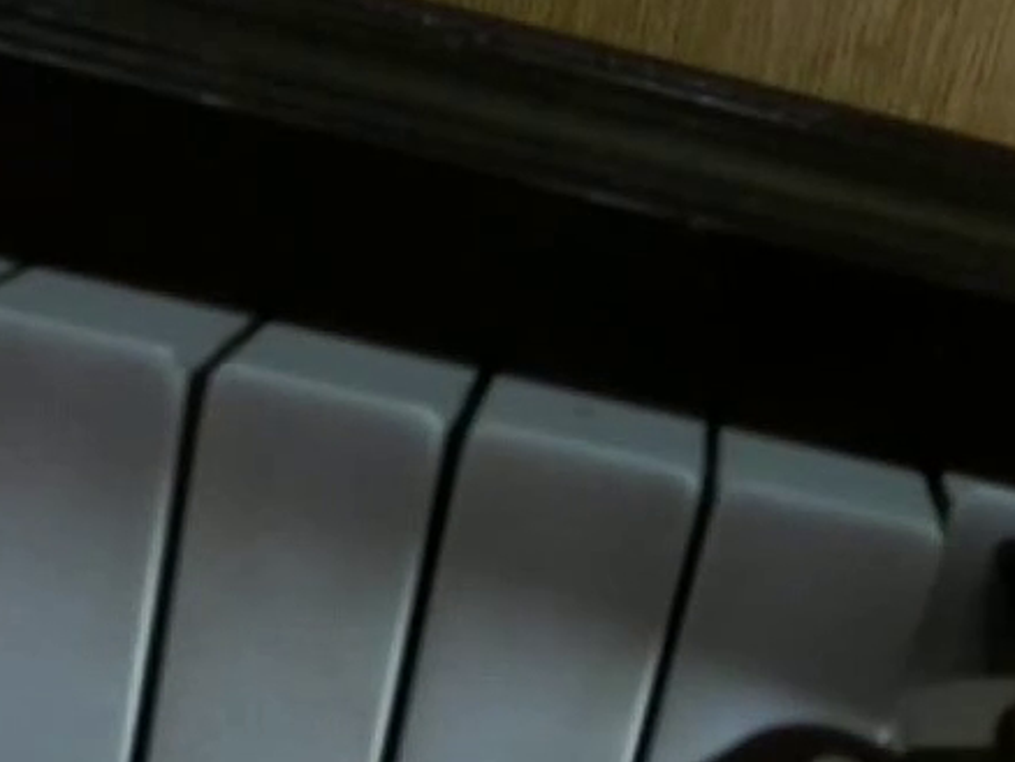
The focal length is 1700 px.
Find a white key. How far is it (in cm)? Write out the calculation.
Pixel: (580, 464)
Opposite edges: (416, 665), (644, 718)
Size in the image = √((644 - 416)² + (718 - 665)²) = 234 px
Actual size ≈ 2.2 cm
Depth = focal length × actual size / size in the image = 1700 × 2.2 / 234 = 16.0 cm
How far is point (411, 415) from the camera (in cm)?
15.4
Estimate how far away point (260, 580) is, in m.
0.158
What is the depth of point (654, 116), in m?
0.188
